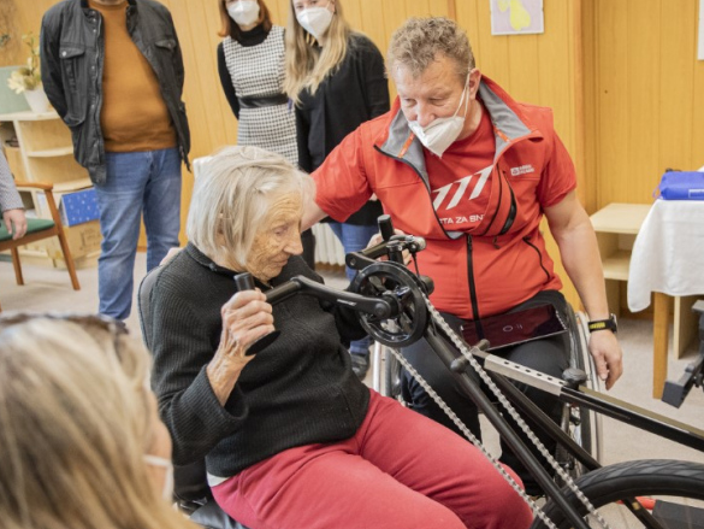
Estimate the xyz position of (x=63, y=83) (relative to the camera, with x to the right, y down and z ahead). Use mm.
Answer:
(-1105, -692, 3262)

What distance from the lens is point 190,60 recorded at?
4.62 meters

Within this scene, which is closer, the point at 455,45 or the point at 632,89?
the point at 455,45

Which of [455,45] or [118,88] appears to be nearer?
[455,45]

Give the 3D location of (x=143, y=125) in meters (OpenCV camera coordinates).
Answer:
(-0.81, -0.54, 3.26)

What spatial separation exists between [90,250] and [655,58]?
3822 mm

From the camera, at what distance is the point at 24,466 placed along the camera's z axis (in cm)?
71

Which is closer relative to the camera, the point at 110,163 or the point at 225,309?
the point at 225,309

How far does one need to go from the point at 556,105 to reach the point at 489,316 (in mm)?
1840

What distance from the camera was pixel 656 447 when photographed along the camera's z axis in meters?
2.37

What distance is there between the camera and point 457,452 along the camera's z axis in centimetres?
152

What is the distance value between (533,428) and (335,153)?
35.1 inches

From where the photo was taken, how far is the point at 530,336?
72.4 inches

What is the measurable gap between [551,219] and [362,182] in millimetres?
487

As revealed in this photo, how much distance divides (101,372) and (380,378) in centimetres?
113

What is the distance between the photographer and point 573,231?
1.94 m

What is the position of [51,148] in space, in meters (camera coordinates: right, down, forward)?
(-1.88, -0.72, 5.29)

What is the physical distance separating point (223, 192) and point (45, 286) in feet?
13.0

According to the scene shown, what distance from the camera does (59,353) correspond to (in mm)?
752

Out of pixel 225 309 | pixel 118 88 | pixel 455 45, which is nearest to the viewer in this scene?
pixel 225 309

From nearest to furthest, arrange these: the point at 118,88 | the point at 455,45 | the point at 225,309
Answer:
the point at 225,309 < the point at 455,45 < the point at 118,88

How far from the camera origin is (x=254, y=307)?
128 centimetres

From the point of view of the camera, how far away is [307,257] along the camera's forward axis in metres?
3.68
